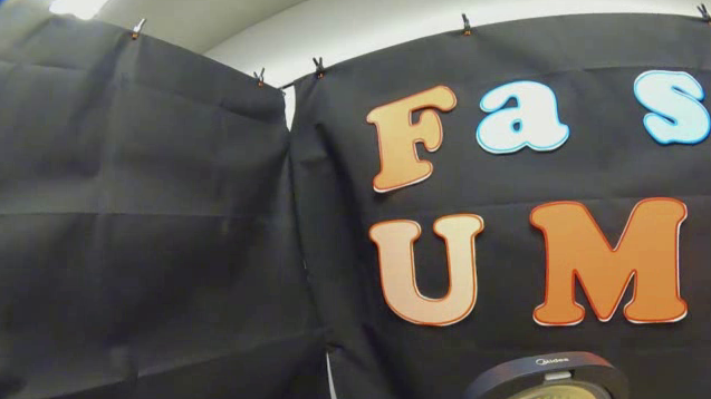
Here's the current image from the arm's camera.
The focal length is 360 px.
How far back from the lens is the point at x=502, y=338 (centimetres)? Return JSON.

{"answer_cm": 73.6}

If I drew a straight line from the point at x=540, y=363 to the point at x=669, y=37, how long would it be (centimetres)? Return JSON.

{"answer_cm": 103.4}

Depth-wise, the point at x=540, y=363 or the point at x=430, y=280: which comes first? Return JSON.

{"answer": "point at x=540, y=363"}

